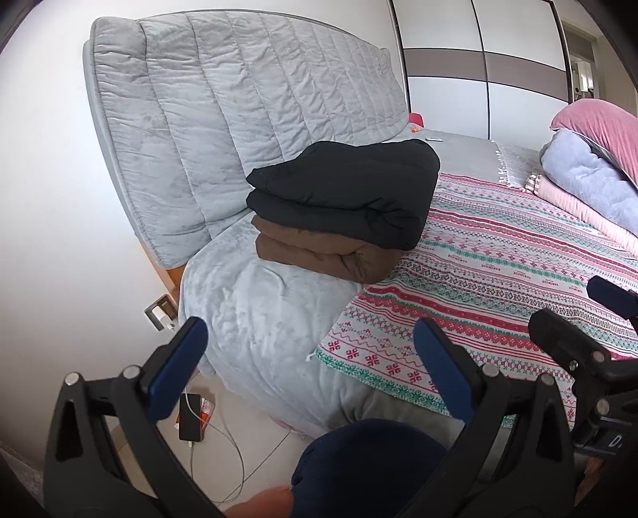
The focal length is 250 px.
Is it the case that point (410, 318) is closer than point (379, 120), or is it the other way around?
point (410, 318)

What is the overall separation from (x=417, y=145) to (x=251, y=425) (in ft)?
2.733

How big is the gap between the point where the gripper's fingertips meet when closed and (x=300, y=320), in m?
0.219

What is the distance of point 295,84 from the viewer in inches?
24.63

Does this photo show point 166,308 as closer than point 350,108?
Yes

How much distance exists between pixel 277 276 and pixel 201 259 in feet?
0.550

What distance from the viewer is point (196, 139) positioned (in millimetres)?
424

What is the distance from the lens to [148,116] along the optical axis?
1.096 ft

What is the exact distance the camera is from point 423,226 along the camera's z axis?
31.8 cm

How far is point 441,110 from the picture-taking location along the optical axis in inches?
72.59

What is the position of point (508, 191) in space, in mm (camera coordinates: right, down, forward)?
(643, -196, 578)

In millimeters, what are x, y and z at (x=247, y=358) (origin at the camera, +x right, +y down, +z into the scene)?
(-91, 155, 327)

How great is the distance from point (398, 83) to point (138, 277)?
1865 millimetres

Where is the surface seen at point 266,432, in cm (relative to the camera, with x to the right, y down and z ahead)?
(-11.5, 48.2, 51.7)

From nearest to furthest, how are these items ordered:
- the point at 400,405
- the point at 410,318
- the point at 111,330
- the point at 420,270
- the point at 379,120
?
the point at 400,405 < the point at 410,318 < the point at 420,270 < the point at 111,330 < the point at 379,120

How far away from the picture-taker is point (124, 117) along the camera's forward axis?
0.975 ft

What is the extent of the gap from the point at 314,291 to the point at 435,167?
368 mm

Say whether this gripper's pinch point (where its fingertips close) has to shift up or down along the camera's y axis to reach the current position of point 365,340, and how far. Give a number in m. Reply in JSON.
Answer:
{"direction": "down", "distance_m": 0.076}

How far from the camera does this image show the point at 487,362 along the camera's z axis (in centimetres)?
22.2

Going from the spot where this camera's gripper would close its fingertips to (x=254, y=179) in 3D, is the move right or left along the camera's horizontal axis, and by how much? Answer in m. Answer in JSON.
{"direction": "left", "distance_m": 0.089}

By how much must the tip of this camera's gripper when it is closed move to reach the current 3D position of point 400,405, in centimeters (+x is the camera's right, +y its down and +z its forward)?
(10.0, 13.3, 8.6)

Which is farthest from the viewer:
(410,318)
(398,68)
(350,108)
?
(398,68)

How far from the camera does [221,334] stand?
0.358m

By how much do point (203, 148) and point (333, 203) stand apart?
1.029ft

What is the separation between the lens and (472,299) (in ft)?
1.016

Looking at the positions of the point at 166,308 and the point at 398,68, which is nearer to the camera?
the point at 166,308

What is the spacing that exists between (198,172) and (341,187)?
0.300m
